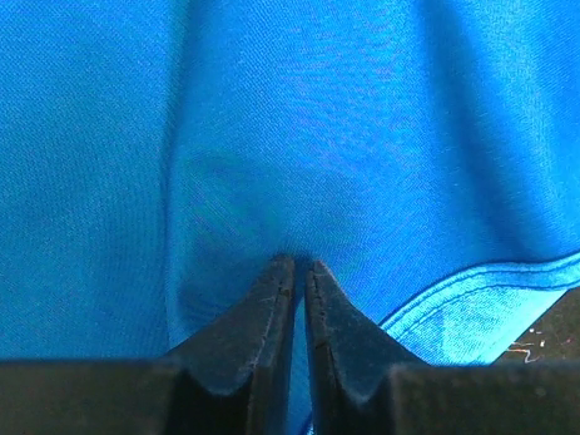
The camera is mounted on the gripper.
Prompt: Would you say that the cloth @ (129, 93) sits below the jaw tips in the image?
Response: No.

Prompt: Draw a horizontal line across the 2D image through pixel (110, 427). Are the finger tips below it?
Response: No.

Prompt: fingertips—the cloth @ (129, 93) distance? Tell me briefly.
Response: About 2.5 inches from the cloth @ (129, 93).

